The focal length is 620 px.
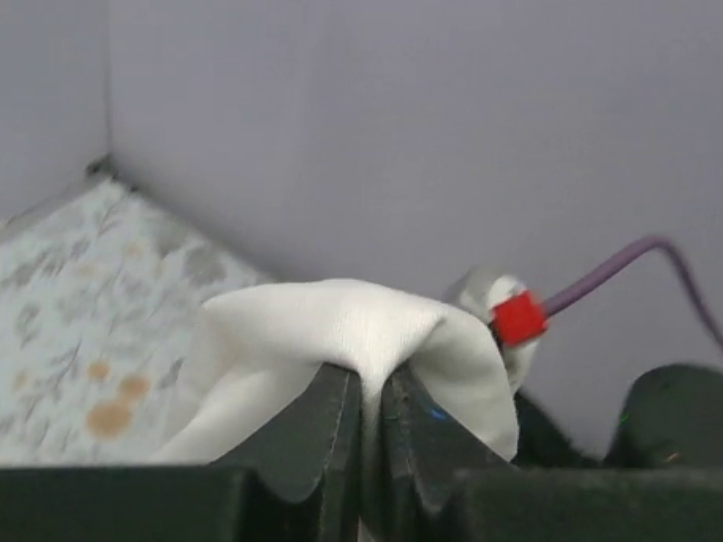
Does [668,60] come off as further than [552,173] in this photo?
No

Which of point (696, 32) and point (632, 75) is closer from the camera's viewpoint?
point (696, 32)

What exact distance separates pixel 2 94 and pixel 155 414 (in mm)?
358

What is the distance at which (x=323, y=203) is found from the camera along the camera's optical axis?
695mm

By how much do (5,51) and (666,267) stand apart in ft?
2.156

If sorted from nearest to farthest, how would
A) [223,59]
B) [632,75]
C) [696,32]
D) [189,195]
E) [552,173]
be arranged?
[696,32], [632,75], [552,173], [223,59], [189,195]

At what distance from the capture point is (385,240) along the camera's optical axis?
2.241 feet

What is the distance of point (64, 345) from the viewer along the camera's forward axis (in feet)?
2.055

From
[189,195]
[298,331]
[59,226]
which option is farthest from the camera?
[189,195]

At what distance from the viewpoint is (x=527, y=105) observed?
530mm

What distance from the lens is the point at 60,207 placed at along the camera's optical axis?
743 mm

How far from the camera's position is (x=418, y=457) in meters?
0.080

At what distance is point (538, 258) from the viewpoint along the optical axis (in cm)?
60.5

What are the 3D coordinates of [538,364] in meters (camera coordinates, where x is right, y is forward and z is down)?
(0.197, 0.681, 0.104)

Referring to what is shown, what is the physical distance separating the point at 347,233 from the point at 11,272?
36.1 centimetres

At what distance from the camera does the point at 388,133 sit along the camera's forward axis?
0.609m

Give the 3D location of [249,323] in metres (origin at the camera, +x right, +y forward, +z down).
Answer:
(-0.027, 0.148, 0.012)

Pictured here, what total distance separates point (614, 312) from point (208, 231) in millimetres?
502

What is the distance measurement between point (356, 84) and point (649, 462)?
0.464 metres

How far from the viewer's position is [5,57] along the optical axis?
24.08 inches

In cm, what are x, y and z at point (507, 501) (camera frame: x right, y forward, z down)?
(0.9, 3.7, 1.4)

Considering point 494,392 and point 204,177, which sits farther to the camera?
point 204,177

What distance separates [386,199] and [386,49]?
15.4 centimetres
